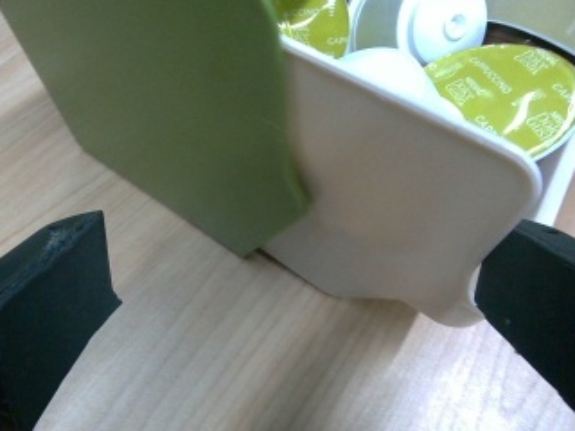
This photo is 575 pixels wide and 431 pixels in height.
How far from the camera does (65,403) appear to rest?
0.145 meters

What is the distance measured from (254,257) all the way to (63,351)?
0.117m

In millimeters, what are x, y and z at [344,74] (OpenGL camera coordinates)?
(10, 25, -71)

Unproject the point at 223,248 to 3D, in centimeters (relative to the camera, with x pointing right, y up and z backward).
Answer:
(-3.1, -1.6, -18.5)

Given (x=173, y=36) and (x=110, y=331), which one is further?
(x=110, y=331)

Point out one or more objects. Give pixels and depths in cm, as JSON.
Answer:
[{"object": "white drawer", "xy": [398, 207], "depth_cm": 8.8}, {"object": "green sleeve", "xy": [153, 99], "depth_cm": 12.4}]

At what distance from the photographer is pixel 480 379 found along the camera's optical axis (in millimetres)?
159

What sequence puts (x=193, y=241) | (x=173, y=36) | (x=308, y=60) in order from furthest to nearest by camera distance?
(x=193, y=241), (x=173, y=36), (x=308, y=60)

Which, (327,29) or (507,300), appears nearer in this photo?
(507,300)

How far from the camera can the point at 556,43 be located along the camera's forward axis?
0.538ft

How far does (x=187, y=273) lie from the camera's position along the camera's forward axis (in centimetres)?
17.7

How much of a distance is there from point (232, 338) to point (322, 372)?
0.128 feet

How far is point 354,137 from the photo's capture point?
0.080 m

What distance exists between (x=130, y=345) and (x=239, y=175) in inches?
3.56

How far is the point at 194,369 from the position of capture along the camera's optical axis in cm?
15.5

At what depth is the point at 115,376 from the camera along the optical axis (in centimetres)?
15.2

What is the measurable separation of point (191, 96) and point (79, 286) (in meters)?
0.062

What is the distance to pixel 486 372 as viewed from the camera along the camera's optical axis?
160 mm
